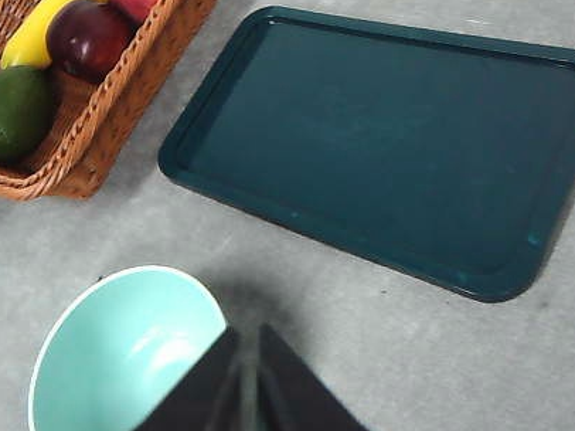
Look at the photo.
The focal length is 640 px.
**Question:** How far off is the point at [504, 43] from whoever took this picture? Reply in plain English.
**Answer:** Looking through the camera, the point at [504, 43] is about 40.5cm away.

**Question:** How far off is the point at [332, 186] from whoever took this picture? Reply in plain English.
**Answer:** Looking through the camera, the point at [332, 186] is about 40.5cm away.

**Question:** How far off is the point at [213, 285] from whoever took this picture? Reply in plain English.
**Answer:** Looking through the camera, the point at [213, 285] is about 40.6cm away.

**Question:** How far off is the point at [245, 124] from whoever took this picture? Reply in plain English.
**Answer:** Looking through the camera, the point at [245, 124] is about 45.4cm away.

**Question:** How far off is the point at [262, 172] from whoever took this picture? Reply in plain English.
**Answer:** Looking through the camera, the point at [262, 172] is about 42.9cm away.

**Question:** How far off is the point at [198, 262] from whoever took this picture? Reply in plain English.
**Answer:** Looking through the camera, the point at [198, 262] is about 41.7cm away.

